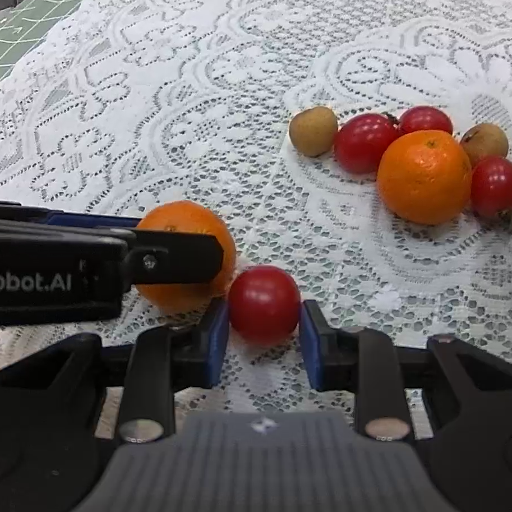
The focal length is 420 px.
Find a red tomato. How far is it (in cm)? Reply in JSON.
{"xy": [263, 305], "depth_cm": 14.0}
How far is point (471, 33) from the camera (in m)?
0.29
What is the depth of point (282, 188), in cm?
22.4
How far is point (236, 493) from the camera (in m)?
0.04
